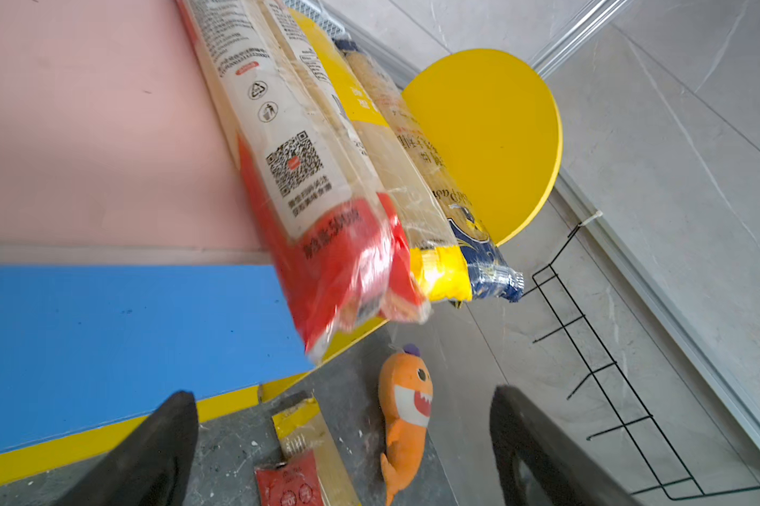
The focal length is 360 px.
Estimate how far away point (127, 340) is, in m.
0.35
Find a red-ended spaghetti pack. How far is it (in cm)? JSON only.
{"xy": [323, 221], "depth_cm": 14.5}
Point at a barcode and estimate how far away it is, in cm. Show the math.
Position in the image: (294, 163)
Edge pixels: (273, 176), (315, 149)
Size in the image = √((315 - 273)² + (176 - 149)²) = 50 px
True size ≈ 2.2 cm
Distance from the camera = focal length · true size / size in the image = 360 · 2.2 / 50 = 15.8 cm
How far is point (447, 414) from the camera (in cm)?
78.7
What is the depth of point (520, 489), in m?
0.08
